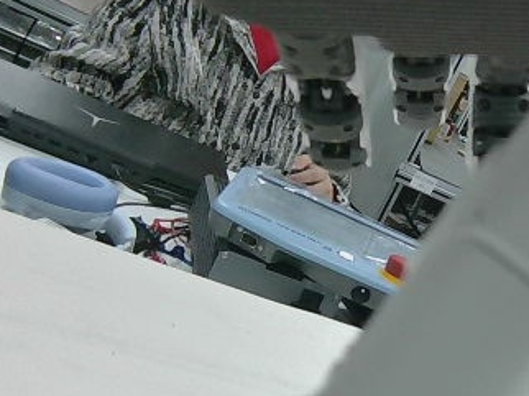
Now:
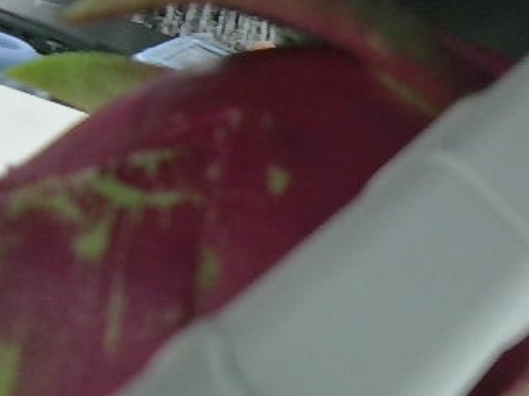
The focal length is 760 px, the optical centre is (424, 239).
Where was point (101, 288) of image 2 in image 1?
out of view
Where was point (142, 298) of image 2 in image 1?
out of view
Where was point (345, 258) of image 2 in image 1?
out of view
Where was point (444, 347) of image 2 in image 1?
out of view
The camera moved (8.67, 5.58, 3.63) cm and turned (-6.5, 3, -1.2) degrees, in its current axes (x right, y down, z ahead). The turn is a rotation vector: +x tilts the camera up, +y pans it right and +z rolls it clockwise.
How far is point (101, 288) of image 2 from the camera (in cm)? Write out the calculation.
Match in image 1: out of view, so can't triangulate
Depth ≈ 7.7 cm
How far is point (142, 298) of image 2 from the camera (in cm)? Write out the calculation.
Match in image 1: out of view, so can't triangulate
Depth ≈ 7.6 cm
